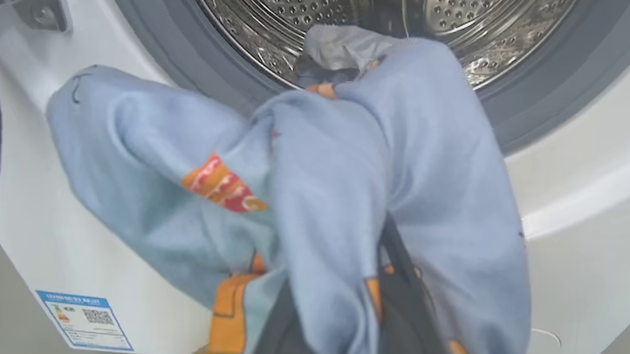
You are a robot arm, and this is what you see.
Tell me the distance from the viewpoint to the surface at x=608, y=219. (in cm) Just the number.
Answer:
30.4
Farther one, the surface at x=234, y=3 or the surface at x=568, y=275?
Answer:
surface at x=234, y=3
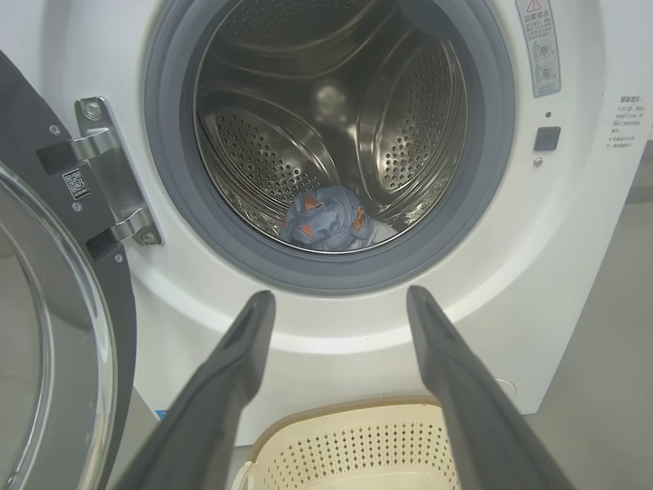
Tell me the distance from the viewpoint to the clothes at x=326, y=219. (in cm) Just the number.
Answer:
48.9
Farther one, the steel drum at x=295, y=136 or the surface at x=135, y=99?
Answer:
steel drum at x=295, y=136
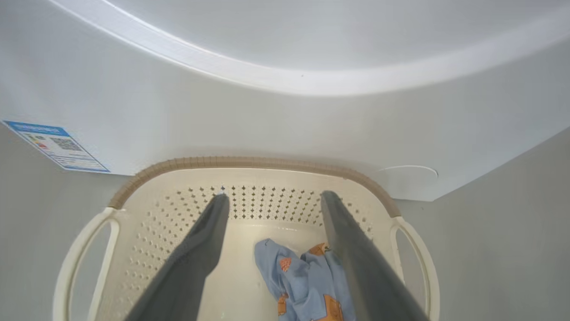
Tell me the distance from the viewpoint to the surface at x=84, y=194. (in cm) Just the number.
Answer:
34.3
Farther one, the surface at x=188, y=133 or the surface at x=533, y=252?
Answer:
surface at x=533, y=252
